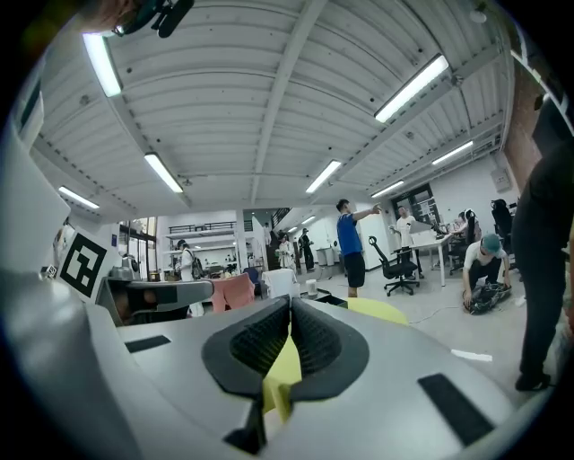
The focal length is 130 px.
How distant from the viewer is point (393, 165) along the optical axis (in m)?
3.279

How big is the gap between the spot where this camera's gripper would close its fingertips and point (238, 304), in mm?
2022

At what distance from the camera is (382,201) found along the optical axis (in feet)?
17.137

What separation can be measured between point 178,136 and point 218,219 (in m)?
3.870

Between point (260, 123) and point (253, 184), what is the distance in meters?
1.613

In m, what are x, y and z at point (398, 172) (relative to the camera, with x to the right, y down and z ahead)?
(3.618, -2.018, 3.598)

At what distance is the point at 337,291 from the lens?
3.055 meters

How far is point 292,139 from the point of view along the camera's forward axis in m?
2.226

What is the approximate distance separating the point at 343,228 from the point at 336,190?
11.085 ft

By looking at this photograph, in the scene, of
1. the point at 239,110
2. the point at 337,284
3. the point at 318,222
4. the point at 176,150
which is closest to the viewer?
the point at 239,110

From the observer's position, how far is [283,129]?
1968 millimetres

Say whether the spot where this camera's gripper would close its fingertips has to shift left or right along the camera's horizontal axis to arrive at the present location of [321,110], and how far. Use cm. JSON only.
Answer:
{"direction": "right", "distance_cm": 49.5}

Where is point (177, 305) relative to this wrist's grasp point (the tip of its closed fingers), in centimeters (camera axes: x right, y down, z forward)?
(-11.5, 2.6, 0.5)

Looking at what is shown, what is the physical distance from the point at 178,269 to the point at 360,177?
5.519m

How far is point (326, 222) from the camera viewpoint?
5454 millimetres

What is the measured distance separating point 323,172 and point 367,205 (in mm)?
3189

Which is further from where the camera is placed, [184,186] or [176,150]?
[184,186]

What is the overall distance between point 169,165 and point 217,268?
117.35 inches

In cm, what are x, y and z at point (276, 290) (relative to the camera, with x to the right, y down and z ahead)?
(-31.0, 135.8, 303.8)

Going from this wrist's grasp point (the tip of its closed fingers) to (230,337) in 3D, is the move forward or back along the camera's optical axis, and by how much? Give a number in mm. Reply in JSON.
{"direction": "back", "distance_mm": 49}

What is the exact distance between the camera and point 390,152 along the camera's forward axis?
2.667m

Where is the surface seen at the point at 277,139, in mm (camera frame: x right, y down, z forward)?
(-222, -1675, 2170)

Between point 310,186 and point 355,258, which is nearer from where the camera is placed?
point 355,258

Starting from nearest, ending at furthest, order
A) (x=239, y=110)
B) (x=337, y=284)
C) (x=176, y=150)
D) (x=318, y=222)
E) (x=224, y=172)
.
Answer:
(x=239, y=110), (x=176, y=150), (x=224, y=172), (x=337, y=284), (x=318, y=222)

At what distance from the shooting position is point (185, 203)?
3333 mm

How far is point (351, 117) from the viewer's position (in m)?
1.773

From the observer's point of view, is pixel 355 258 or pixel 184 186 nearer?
pixel 355 258
